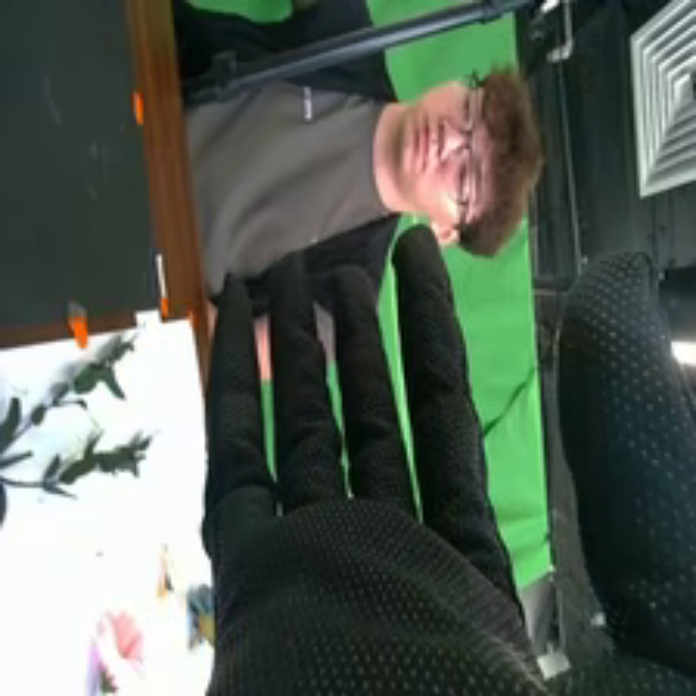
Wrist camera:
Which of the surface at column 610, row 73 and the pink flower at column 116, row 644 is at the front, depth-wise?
The pink flower at column 116, row 644, by the look of it.
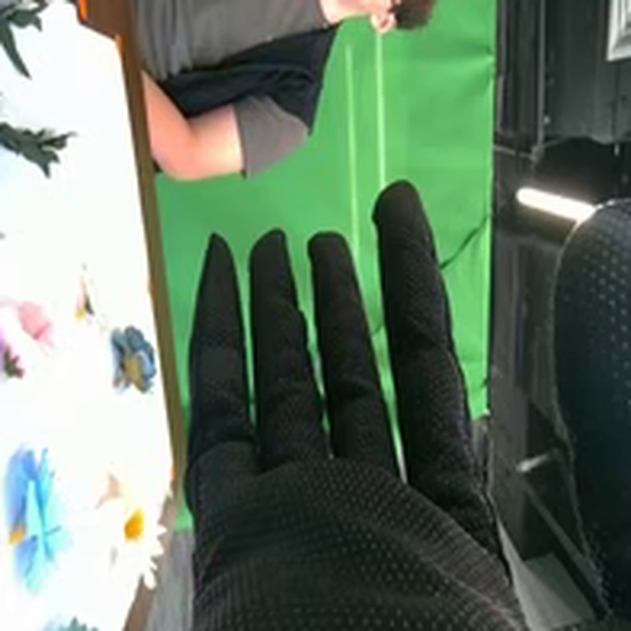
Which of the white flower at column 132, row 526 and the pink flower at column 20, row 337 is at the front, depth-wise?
The pink flower, by the look of it.
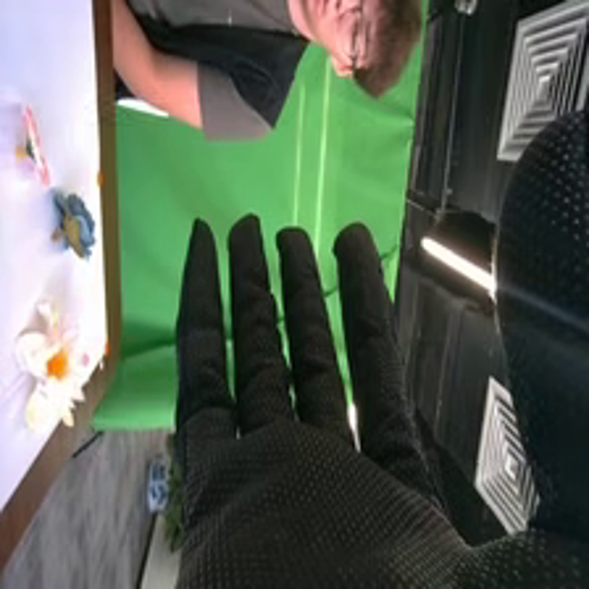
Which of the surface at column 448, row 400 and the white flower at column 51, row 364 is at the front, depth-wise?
The white flower at column 51, row 364, by the look of it.
